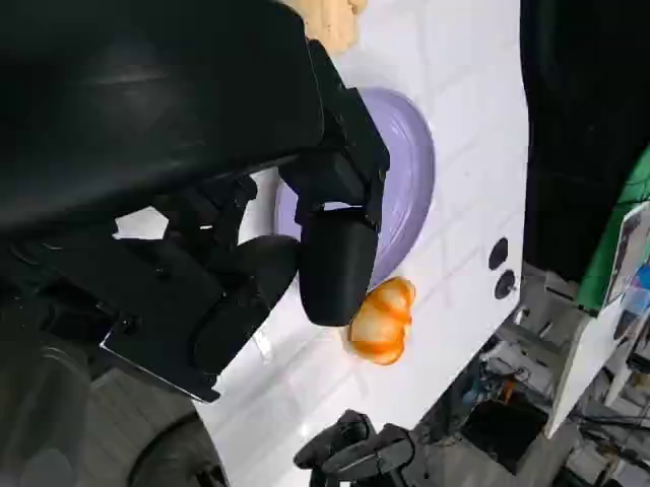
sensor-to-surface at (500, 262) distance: 0.678 meters
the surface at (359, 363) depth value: 0.496 meters
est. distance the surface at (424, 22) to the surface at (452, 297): 0.384 meters
